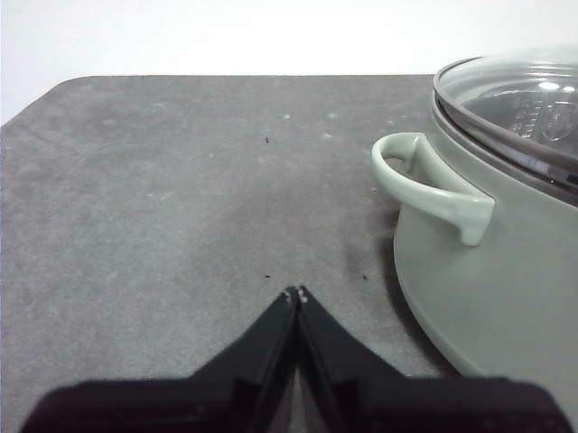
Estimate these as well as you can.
<question>i need the depth for the spot at pixel column 330, row 311
Report lengths in centimetres. Answer in a sentence.</question>
<answer>In this image, the depth of the spot at pixel column 330, row 311 is roughly 27.9 centimetres.</answer>
<question>i need the depth for the spot at pixel column 513, row 230
Report lengths in centimetres. Answer in a sentence.</question>
<answer>In this image, the depth of the spot at pixel column 513, row 230 is roughly 16.8 centimetres.</answer>
<question>i need the depth for the spot at pixel column 508, row 179
Report lengths in centimetres. Answer in a sentence.</question>
<answer>In this image, the depth of the spot at pixel column 508, row 179 is roughly 16.6 centimetres.</answer>
<question>i need the depth for the spot at pixel column 392, row 110
Report lengths in centimetres. Answer in a sentence.</question>
<answer>In this image, the depth of the spot at pixel column 392, row 110 is roughly 58.8 centimetres.</answer>
<question>i need the depth for the spot at pixel column 468, row 275
Report lengths in centimetres. Answer in a sentence.</question>
<answer>In this image, the depth of the spot at pixel column 468, row 275 is roughly 19.4 centimetres.</answer>
<question>i need the depth for the spot at pixel column 14, row 227
Report lengths in centimetres. Answer in a sentence.</question>
<answer>In this image, the depth of the spot at pixel column 14, row 227 is roughly 35.1 centimetres.</answer>
<question>What is the depth value of the spot at pixel column 310, row 299? Report lengths in centimetres. Answer in a sentence.</question>
<answer>Along the camera's viewing axis, the spot at pixel column 310, row 299 is 11.9 centimetres out.</answer>
